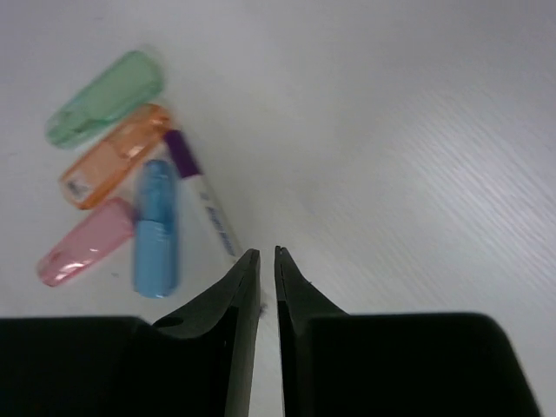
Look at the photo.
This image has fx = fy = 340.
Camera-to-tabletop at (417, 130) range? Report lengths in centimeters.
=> 17.4 centimetres.
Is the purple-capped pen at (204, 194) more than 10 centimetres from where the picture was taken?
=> yep
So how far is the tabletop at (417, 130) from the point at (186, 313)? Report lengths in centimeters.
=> It's about 14.7 centimetres.
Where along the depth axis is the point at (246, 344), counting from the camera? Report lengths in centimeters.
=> Estimated at 10.5 centimetres.
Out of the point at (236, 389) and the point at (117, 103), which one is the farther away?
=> My answer is the point at (117, 103).
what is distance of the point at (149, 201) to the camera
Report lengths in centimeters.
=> Its depth is about 20.4 centimetres.
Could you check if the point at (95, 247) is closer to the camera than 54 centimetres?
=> yep
